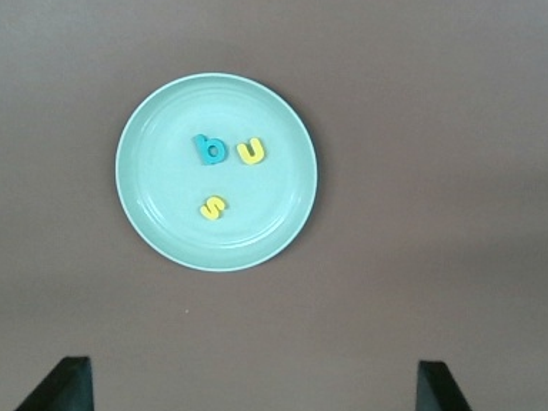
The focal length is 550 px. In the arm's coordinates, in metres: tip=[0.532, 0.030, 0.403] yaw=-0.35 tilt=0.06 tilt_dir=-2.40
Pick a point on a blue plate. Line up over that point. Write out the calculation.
Blue plate: pixel (170, 173)
Spot straight below the gripper: (292, 165)
Offset right in the image ≈ -0.124 m
Offset up in the image ≈ -0.008 m
Image right, in the arm's axes = (cos(yaw), sin(yaw)) = (cos(-0.35), sin(-0.35)) = (0.939, -0.343)
Image up, in the arm's axes = (-sin(yaw), cos(yaw)) = (0.343, 0.939)
Move = offset right × image right + offset up × image up = -0.124 × (0.939, -0.343) + (-0.008) × (0.343, 0.939) = (-0.119, 0.035) m
Goal = tip + move = (0.532, 0.030) + (-0.119, 0.035) = (0.413, 0.065) m
Distance to move = √((-0.119)² + 0.035²) = 0.124 m
Lined up to begin with (within 0.02 m)? 0.124 ≥ 0.02, so no
